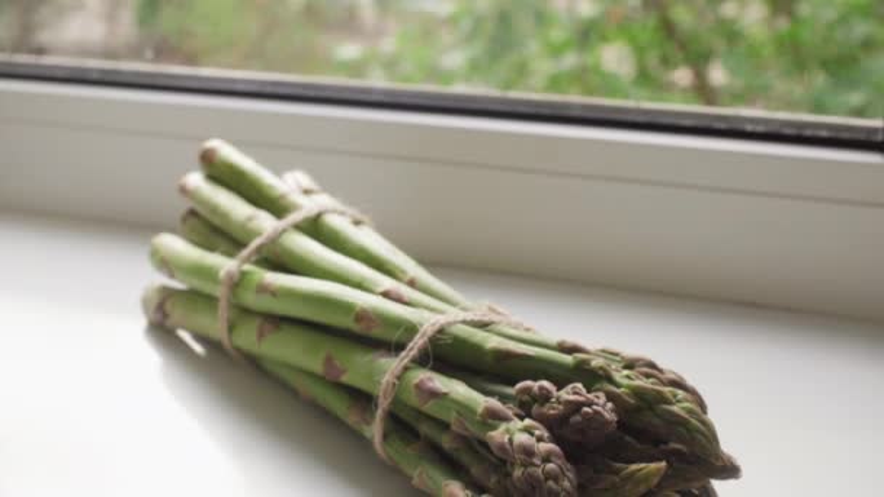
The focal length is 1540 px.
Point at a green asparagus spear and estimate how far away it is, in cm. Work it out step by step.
Position in the image: (448, 343)
Edges: (151, 247), (714, 430)
Apparent size = √((714 − 151)² + (430 − 247)²) = 592 px
True size ≈ 19.0 cm
Distance = focal length × true size / apparent size = 1540 × 19.0 / 592 = 49.4 cm
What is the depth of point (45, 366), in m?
0.581
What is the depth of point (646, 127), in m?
0.650
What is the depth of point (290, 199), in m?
0.580
